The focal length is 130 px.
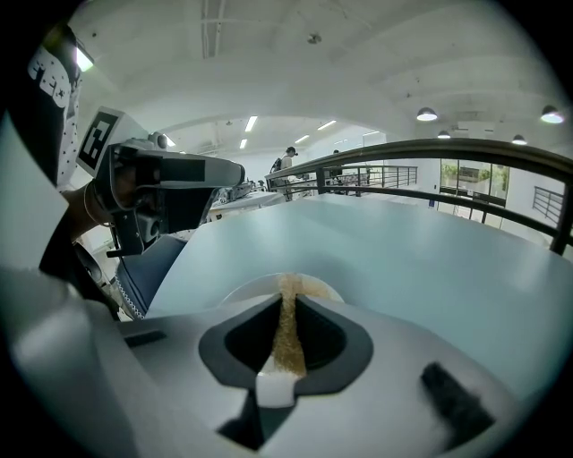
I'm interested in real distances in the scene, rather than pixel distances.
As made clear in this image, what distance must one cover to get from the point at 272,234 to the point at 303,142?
582.4 cm

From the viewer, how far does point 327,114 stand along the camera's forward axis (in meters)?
2.315

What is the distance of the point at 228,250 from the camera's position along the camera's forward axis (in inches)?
12.82

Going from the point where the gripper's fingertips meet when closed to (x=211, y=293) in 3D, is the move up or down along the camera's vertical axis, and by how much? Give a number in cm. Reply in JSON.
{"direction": "down", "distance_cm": 5.0}

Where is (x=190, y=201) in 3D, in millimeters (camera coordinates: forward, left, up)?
(140, 119, 33)

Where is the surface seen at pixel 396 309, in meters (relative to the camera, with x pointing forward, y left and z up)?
(0.119, -0.124, -0.092)

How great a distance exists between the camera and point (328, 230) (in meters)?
0.345

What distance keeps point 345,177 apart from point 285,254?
411.1cm

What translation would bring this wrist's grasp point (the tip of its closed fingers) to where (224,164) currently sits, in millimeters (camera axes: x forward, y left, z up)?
(5, 53, 114)

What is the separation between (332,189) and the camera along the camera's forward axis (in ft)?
3.288

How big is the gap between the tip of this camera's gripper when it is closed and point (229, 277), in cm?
15.8

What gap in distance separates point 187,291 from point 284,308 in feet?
0.678

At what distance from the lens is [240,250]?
1.036 ft

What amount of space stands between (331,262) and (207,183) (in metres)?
0.212

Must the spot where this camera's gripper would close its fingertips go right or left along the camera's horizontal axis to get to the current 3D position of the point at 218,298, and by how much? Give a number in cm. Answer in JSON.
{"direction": "left", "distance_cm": 10.1}

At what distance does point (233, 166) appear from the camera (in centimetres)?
11.8

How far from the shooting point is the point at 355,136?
4269mm

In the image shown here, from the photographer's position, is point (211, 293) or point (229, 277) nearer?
point (211, 293)

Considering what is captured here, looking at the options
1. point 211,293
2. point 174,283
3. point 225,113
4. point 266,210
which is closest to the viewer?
point 211,293

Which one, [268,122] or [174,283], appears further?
[268,122]

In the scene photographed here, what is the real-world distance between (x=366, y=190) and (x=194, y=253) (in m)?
0.871

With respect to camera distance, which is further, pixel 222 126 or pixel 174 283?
pixel 222 126

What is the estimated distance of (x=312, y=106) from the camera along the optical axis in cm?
214.6

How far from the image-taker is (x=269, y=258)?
0.879ft

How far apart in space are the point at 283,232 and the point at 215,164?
286 mm

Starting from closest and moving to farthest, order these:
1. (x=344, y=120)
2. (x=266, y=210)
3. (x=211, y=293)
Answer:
(x=211, y=293) → (x=266, y=210) → (x=344, y=120)

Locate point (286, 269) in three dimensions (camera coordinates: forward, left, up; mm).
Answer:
(226, 4, -69)
